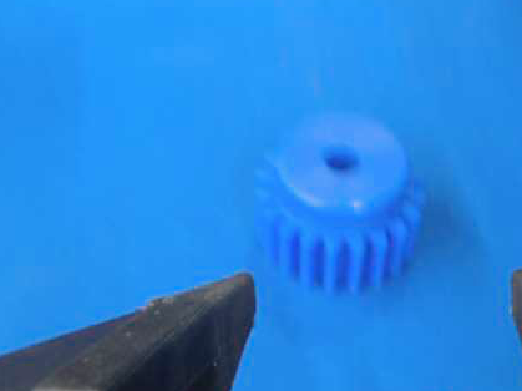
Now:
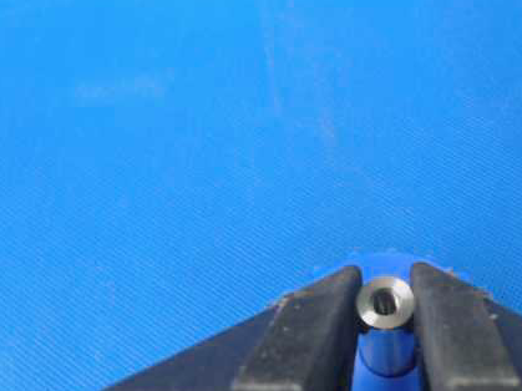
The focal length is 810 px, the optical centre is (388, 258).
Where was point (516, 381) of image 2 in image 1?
on the gripper
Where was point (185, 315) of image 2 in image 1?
[214, 173]
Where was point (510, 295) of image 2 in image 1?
[427, 179]
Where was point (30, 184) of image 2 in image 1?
[118, 96]
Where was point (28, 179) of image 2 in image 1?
[117, 93]
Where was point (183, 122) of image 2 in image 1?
[221, 70]
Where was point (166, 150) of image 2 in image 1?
[209, 84]
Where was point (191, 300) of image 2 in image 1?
[218, 165]
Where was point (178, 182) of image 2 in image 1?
[215, 102]
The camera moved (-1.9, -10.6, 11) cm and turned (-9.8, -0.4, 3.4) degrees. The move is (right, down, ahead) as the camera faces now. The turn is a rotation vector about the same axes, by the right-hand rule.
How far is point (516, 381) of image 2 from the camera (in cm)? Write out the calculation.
In image 1: it moves with the camera, so can't triangulate
Estimated depth ≈ 9.6 cm
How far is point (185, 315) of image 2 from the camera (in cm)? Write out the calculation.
In image 1: (214, 173)
Lens distortion: small
Corrected for the turn = (214, 173) rotated by (9.8, 0.4, -3.4) degrees = (205, 40)
Disparity in y = 40 - 315 = -275 px
Pixels from centre = 40 - 258 = -218 px
Depth = (focal length * move down - pixels from centre * move ahead) / disparity = (810 * (-10.6) - (-218) * 11) / (-275) = (-8586 - (-2398)) / (-275) = -6188 / (-275) = 22.5 cm
